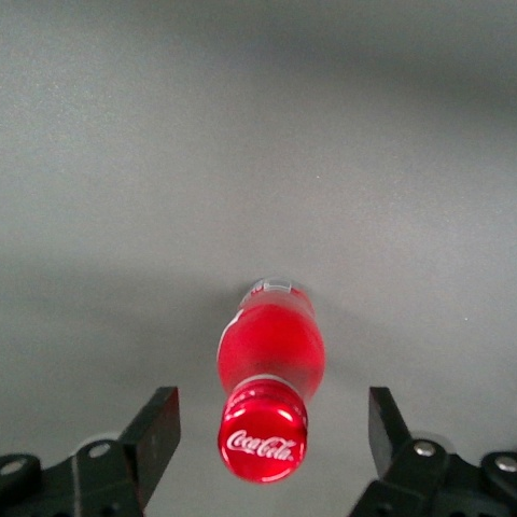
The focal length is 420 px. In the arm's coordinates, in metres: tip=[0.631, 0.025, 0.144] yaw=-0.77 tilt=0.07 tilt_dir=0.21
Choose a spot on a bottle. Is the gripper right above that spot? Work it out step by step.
Bottle: at (271, 354)
Where the gripper would land: (268, 401)
Offset right in the picture ~ 0.002 m
Offset up in the picture ~ 0.016 m
Picture right, in the arm's axes = (cos(yaw), sin(yaw)) = (cos(-0.77), sin(-0.77)) = (0.718, -0.696)
Picture up, in the arm's axes = (-sin(yaw), cos(yaw)) = (0.696, 0.718)
Move = offset right * picture right + offset up * picture up = 0.002 * (0.718, -0.696) + 0.016 * (0.696, 0.718) = (0.013, 0.010) m
Goal = tip + move = (0.631, 0.025) + (0.013, 0.010) = (0.644, 0.035) m
Distance to move = sqrt(0.013**2 + 0.010**2) = 0.016 m
Lined up (within 0.02 m)? 0.016 < 0.02, so yes
